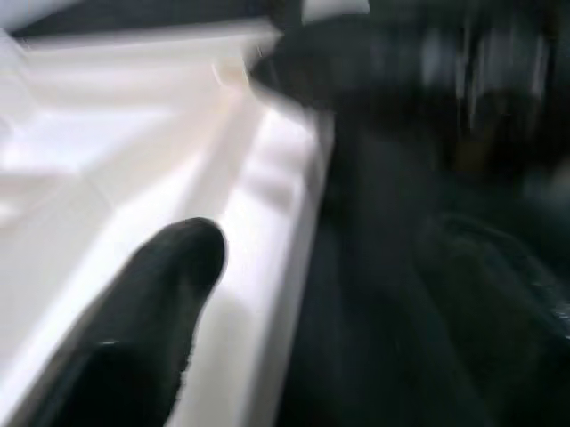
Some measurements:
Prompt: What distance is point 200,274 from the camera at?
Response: 0.083m.

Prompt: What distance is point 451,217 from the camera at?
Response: 0.086m.

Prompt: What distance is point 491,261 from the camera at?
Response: 0.067m.

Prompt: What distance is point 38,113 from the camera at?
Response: 0.239m.

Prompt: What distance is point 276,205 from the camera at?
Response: 0.156m.

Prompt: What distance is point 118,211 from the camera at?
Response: 0.152m.

